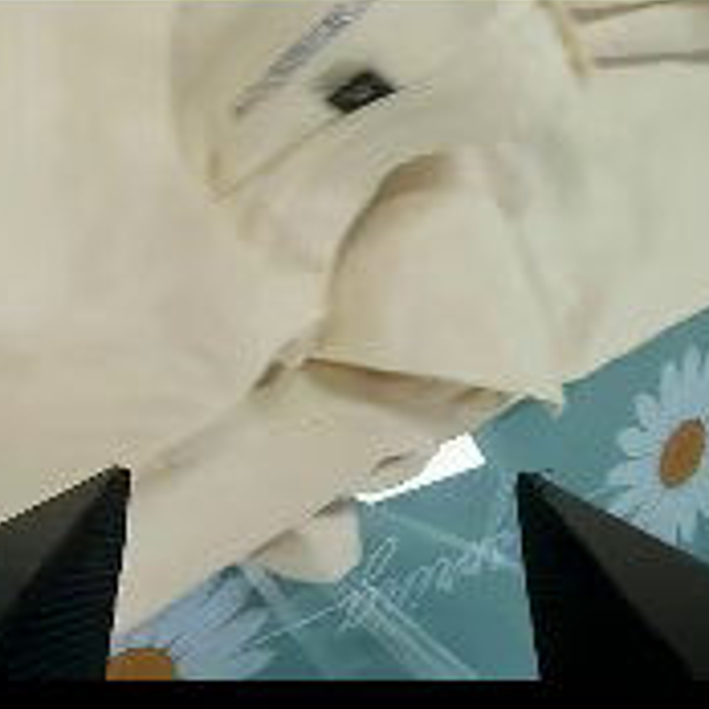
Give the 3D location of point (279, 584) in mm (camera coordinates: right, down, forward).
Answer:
(-29, 89, 376)

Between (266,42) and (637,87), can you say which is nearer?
(266,42)

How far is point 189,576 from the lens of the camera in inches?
13.04

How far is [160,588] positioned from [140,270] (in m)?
0.11

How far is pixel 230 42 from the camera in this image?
29.1cm

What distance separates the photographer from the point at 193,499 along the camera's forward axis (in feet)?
1.06

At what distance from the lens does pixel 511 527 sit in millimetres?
447

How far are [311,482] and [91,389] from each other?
0.280 feet

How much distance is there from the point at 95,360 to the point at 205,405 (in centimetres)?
3.8

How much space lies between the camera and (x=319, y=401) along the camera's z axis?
337mm

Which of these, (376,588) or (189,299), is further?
(376,588)

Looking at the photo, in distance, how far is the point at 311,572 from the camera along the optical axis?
0.36 meters

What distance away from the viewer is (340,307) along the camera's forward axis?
0.33 meters

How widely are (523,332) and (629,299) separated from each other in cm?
9.0

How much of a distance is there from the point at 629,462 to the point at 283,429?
0.22 metres

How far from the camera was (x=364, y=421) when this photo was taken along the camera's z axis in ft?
1.12

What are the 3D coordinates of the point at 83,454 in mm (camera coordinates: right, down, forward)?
(-83, 31, 300)

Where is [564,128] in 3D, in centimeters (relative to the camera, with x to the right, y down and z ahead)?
(8.2, -8.8, 38.3)

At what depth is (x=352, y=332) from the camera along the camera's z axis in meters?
0.33

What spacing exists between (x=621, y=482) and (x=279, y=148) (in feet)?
0.88
